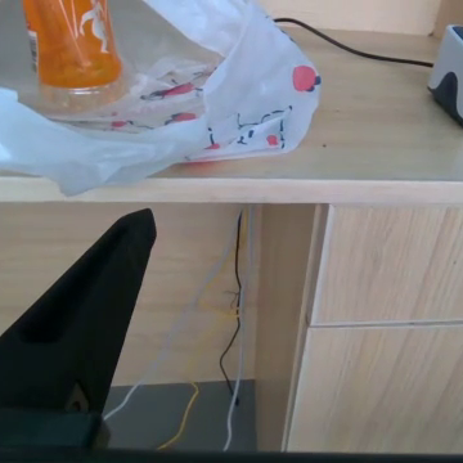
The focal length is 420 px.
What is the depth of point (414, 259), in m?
0.34
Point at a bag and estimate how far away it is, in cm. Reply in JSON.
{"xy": [220, 102], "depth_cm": 27.4}
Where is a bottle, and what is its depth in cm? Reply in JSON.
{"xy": [77, 62], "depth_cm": 32.8}
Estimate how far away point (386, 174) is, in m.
0.29
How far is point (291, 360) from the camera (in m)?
0.43
